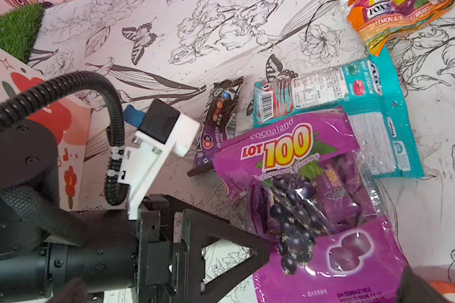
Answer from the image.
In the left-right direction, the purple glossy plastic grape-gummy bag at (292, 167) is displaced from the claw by 0.040 meters right.
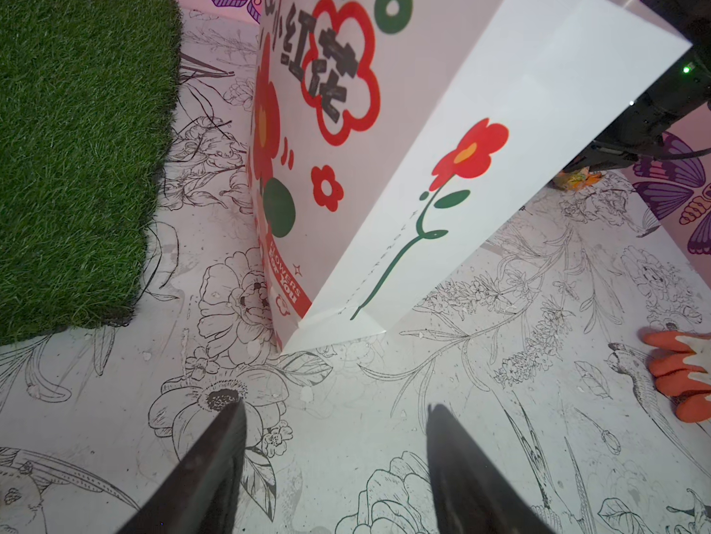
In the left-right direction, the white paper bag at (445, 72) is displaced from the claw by 0.032 meters right.
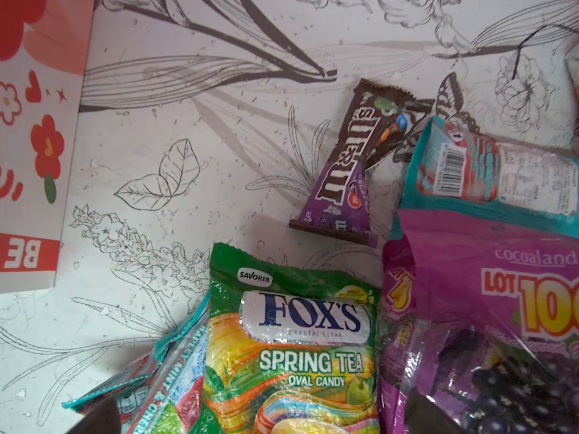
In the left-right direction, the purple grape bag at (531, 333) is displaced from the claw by 0.133 meters right.
